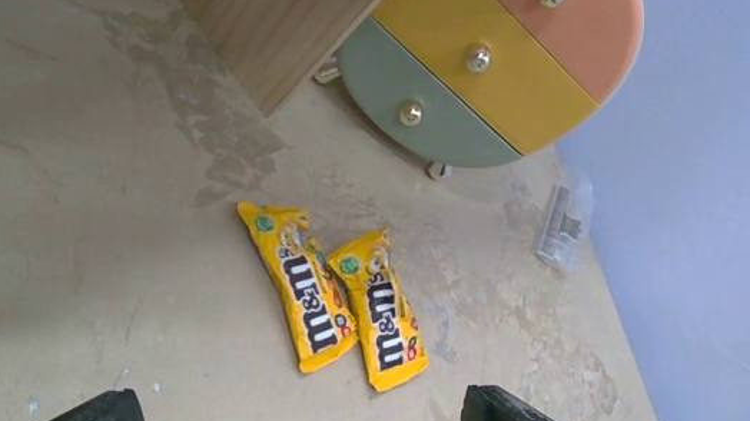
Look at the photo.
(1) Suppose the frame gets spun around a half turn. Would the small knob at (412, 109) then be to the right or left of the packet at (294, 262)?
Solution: left
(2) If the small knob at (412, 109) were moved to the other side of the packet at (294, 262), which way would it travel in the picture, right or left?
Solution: left
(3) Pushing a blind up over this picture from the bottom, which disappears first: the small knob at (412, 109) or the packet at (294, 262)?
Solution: the packet
